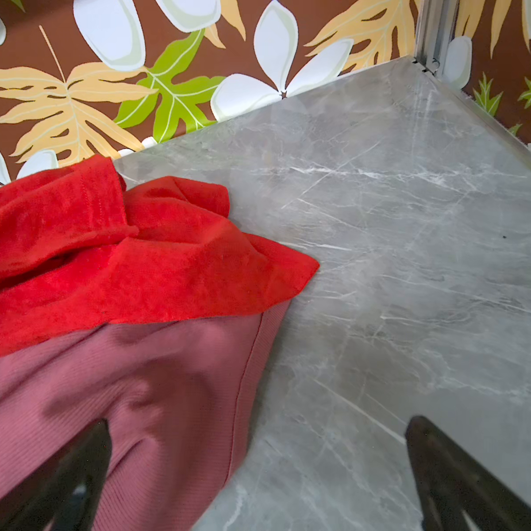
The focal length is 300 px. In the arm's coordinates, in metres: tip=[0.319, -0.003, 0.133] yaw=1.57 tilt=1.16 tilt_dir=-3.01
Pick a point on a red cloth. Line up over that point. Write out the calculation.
Red cloth: at (54, 249)
Where the gripper would land: (306, 475)
Offset right in the image ≈ -0.095 m
Offset up in the image ≈ 0.076 m
Image right, in the arm's axes = (cos(yaw), sin(yaw)) = (cos(1.57), sin(1.57)) = (0.001, 1.000)
Image up, in the arm's axes = (-sin(yaw), cos(yaw)) = (-1.000, 0.001)
Move = offset right × image right + offset up × image up = -0.095 × (0.001, 1.000) + 0.076 × (-1.000, 0.001) = (-0.076, -0.095) m
Goal = tip + move = (0.319, -0.003) + (-0.076, -0.095) = (0.243, -0.098) m
Length of the move = √((-0.076)² + (-0.095)²) = 0.122 m
Lined up to begin with (within 0.02 m)? 0.122 ≥ 0.02, so no
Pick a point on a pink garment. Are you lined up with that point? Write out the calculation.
Pink garment: at (169, 379)
Where the gripper would land: (306, 475)
Offset right in the image ≈ -0.061 m
Offset up in the image ≈ 0.037 m
Image right, in the arm's axes = (cos(yaw), sin(yaw)) = (cos(1.57), sin(1.57)) = (0.001, 1.000)
Image up, in the arm's axes = (-sin(yaw), cos(yaw)) = (-1.000, 0.001)
Move = offset right × image right + offset up × image up = -0.061 × (0.001, 1.000) + 0.037 × (-1.000, 0.001) = (-0.037, -0.061) m
Goal = tip + move = (0.319, -0.003) + (-0.037, -0.061) = (0.282, -0.064) m
Length of the move = √((-0.037)² + (-0.061)²) = 0.071 m
Lined up (within 0.02 m)? 0.071 ≥ 0.02, so no
